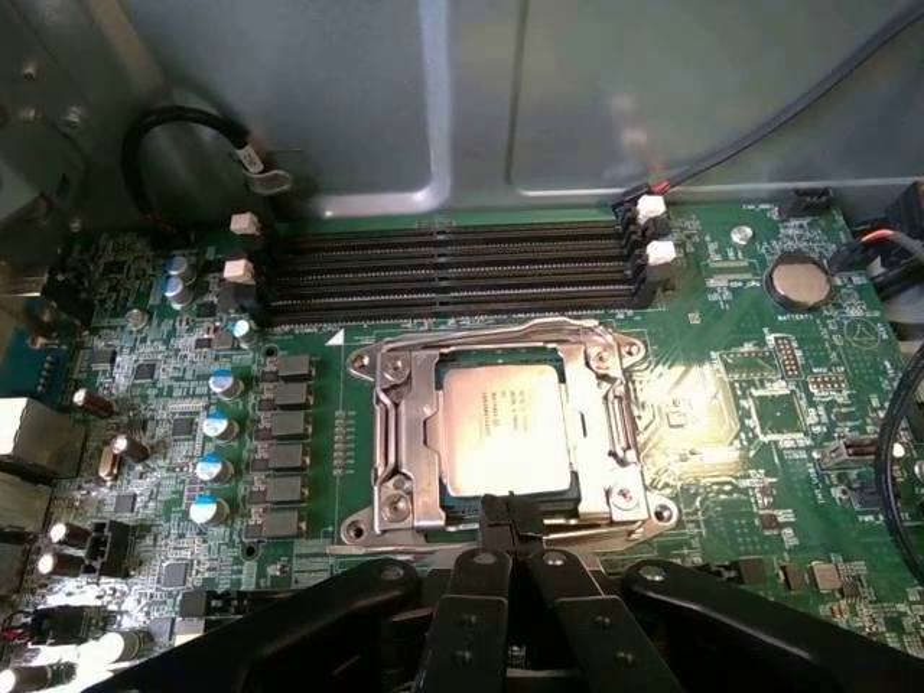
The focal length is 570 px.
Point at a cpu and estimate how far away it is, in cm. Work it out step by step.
Pixel: (504, 425)
Opposite edges: (439, 432), (563, 428)
Size in pixels = sqrt((563 - 439)^2 + (432 - 428)^2) = 124 px
Actual size: about 4.0 cm
Depth = focal length * actual size / size in pixels = 570 * 4.0 / 124 = 18.4 cm
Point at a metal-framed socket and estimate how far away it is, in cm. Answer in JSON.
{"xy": [397, 433], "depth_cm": 18.4}
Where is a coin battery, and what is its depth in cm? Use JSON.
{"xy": [797, 279], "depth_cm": 20.9}
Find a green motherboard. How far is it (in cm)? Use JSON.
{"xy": [722, 419], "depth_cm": 19.1}
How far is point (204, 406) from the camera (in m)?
0.194
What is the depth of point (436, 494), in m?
0.173
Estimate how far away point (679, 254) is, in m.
0.219
